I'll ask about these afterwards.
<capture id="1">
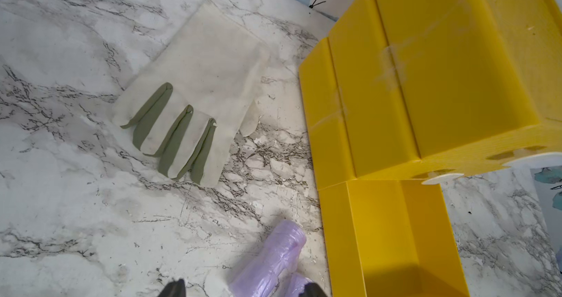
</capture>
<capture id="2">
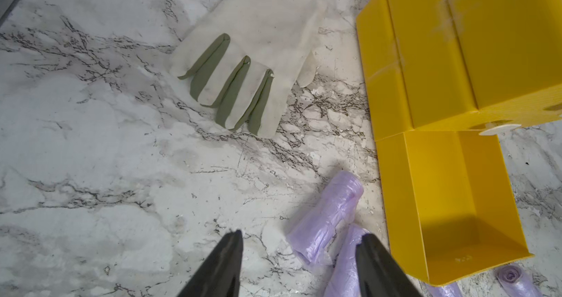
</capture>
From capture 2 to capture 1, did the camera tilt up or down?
up
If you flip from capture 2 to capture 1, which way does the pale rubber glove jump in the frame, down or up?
down
